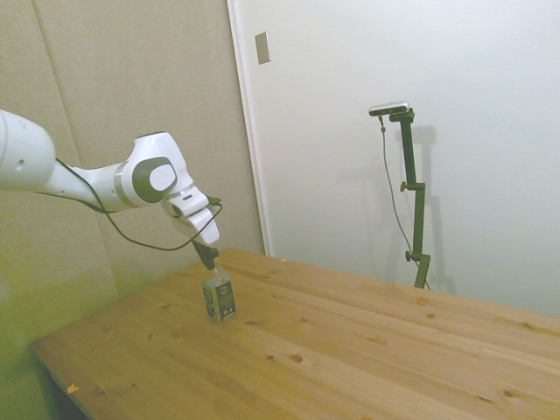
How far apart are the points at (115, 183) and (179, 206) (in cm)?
13.3
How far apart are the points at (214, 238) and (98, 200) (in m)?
0.24
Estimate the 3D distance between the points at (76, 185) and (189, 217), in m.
0.22
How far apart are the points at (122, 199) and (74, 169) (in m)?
0.10
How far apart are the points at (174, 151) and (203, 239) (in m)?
0.20
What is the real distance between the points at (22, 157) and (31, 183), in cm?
4.5
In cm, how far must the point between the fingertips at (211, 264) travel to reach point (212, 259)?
2.0
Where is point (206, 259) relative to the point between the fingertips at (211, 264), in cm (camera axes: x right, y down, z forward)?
-0.6, -1.7, -2.3
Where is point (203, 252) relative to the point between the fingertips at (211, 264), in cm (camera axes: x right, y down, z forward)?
-1.2, -3.6, -3.6
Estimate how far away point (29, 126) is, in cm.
46.5
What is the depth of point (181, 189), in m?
0.74
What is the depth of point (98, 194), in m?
0.67
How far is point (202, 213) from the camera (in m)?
0.73
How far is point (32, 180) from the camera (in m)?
0.48
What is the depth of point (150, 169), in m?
0.65
